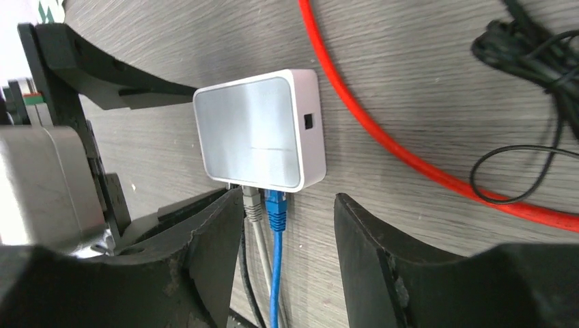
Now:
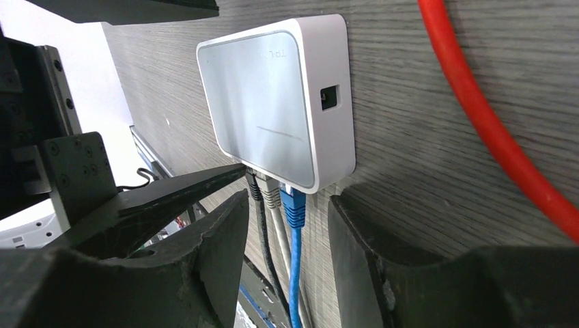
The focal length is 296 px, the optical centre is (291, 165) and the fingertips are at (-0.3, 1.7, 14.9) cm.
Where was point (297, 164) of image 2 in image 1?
[284, 170]
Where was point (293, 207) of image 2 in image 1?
[278, 212]
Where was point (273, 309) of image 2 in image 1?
out of view
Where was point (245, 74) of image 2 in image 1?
[240, 109]
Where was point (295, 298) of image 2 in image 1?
[275, 309]
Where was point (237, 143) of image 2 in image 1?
[227, 165]
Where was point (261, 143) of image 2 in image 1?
[251, 160]
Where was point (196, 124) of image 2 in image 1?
[168, 179]
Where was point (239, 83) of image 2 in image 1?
[233, 116]
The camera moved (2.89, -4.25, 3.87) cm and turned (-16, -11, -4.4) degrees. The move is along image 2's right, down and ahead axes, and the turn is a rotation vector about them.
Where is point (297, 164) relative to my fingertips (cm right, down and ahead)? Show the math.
Match in image 1: (284, 170)
Lens distortion: small
With the camera's turn undone = (284, 170) rotated by (16, 11, 4.4) degrees = (345, 86)
Parallax in y = 86 − 164 = -78 px
Pixels from centre = 86 − 165 = -79 px
Depth = (focal length × move down − pixels from centre × move ahead) ÷ parallax = (296 × (-4.25) − (-79) × 3.87) ÷ (-78) = (-1258 − (-305.73)) ÷ (-78) = -952.27 ÷ (-78) = 12.2 cm
Right of the camera = (x − centre x) × depth ÷ focal length = (297 − 291) × 12.2 ÷ 296 = 0.2 cm
Down from the camera = (y − centre y) × depth ÷ focal length = (164 − 165) × 12.2 ÷ 296 = 0.0 cm
Offset = (right, down, depth) − fingertips = (0.2, 0.0, 12.2) − (-0.3, 1.7, 14.9) = (0.5, -1.7, -2.7) cm
Is that point where the fingertips would close? no
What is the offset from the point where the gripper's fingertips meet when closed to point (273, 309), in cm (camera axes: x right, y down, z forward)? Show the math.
Match in image 1: out of view, so can't triangulate
Depth ≈ 29.6 cm
Right of the camera = (x − centre x) × depth ÷ focal length = (273 − 291) × 29.6 ÷ 296 = -1.8 cm
Down from the camera = (y − centre y) × depth ÷ focal length = (309 − 165) × 29.6 ÷ 296 = 14.4 cm
Offset = (right, down, depth) − fingertips = (-1.8, 14.4, 29.6) − (-0.3, 1.7, 14.9) = (-1.5, 12.7, 14.7) cm
Is that point where the fingertips would close? no
